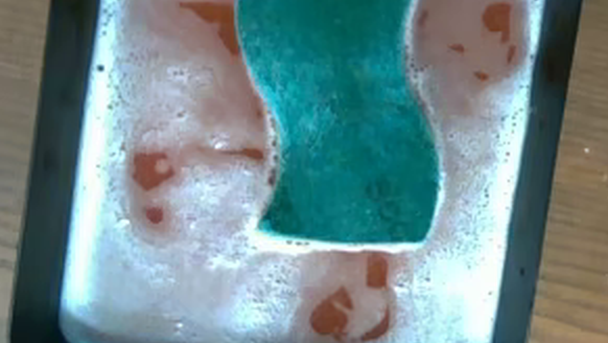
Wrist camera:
- how far away is the sponge @ (337, 90) from the camera in this shot
A rough figure will do.
- 27 centimetres
- how far away is the small tray @ (53, 111) from the camera in this shot
A rough figure will do.
- 27 centimetres
- how far away is point (297, 249) from the camera in this shot
A rough figure will do.
- 28 centimetres
- how far away is point (264, 78) from the camera in this shot
A rough figure will do.
- 28 centimetres
- how far away is point (542, 126) from the camera in this shot
A rough figure will do.
- 27 centimetres
- how far away is point (44, 245) from the camera in this shot
A rough figure will do.
- 27 centimetres
- I'd like the distance from the camera to point (448, 157). A rough figure will do.
- 28 centimetres
